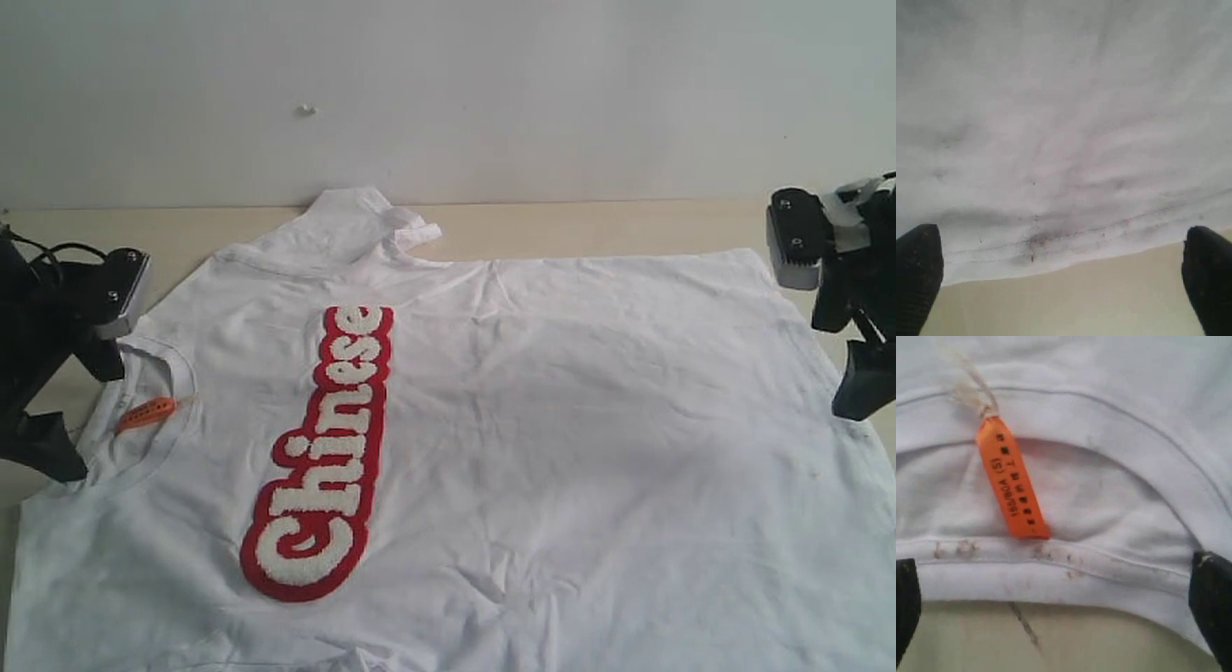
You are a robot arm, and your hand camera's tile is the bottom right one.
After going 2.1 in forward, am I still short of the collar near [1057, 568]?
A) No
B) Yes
A) No
